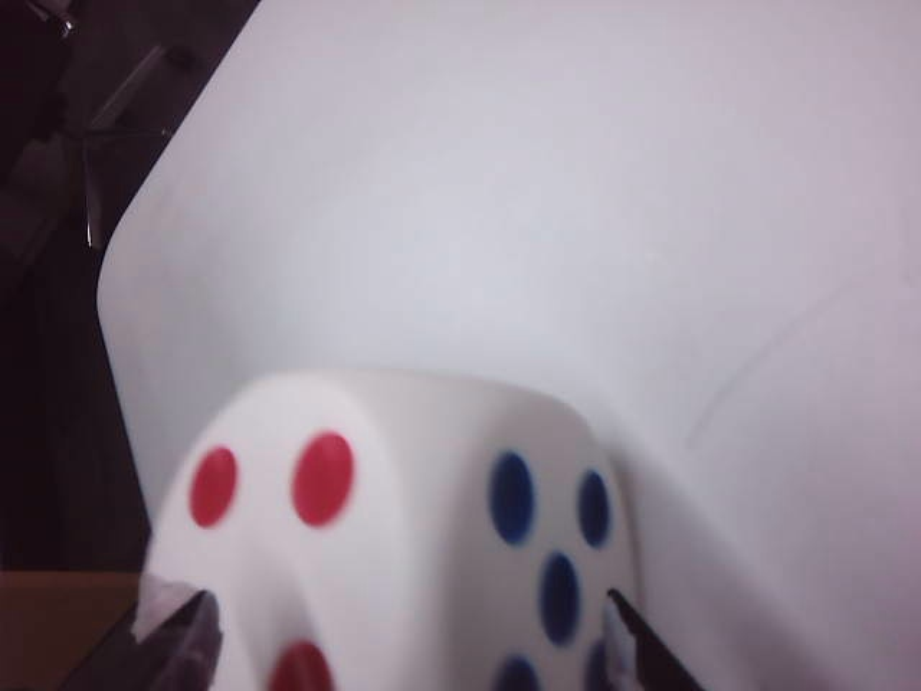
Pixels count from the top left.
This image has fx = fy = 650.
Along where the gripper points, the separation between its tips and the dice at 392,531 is 1 cm.
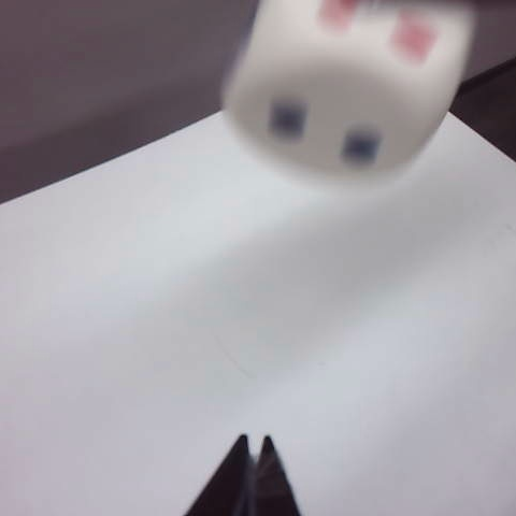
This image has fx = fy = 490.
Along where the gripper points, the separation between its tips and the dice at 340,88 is 11 cm.
